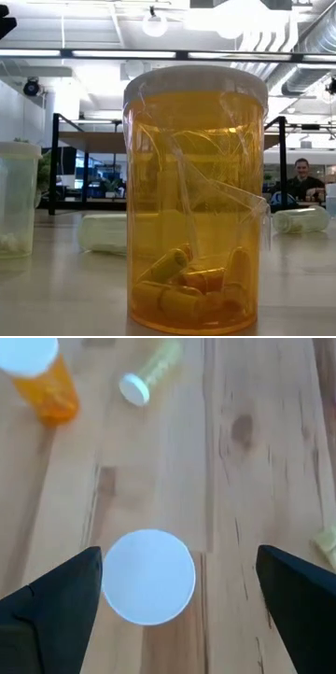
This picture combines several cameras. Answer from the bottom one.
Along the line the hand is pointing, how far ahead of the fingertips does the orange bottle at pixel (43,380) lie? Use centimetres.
12.7
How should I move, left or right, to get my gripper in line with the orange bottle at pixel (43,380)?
left
